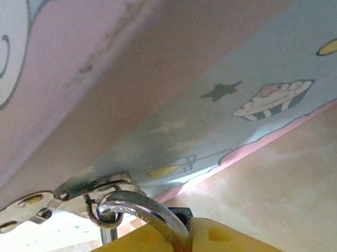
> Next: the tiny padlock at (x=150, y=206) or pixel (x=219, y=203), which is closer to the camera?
the tiny padlock at (x=150, y=206)
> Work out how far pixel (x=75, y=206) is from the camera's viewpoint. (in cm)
8.7 cm
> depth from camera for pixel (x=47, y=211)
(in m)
0.086 m
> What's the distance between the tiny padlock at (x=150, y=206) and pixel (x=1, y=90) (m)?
0.039 m
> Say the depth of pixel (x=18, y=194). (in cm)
7.0 cm
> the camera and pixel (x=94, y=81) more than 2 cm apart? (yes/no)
yes
